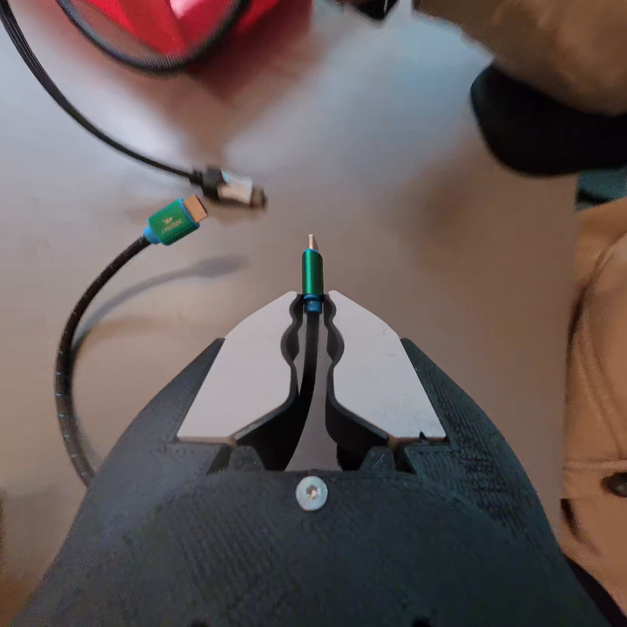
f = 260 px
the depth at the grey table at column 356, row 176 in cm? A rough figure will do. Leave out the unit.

23

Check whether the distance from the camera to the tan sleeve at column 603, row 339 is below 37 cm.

Yes.

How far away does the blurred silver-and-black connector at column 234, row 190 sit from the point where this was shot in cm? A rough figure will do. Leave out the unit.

20

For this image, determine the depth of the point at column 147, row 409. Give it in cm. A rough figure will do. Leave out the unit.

7

